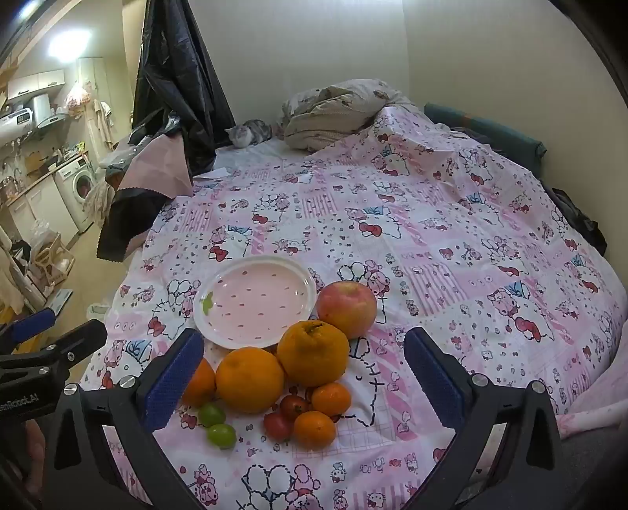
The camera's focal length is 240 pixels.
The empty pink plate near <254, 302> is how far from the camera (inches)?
roughly 15.5 in
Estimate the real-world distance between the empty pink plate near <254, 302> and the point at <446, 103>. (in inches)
roughly 61.9 in
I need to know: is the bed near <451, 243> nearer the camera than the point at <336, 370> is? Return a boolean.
false
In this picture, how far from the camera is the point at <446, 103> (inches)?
roughly 42.1 in
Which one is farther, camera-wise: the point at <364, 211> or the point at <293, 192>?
the point at <293, 192>
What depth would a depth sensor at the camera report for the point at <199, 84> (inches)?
roughly 29.1 in
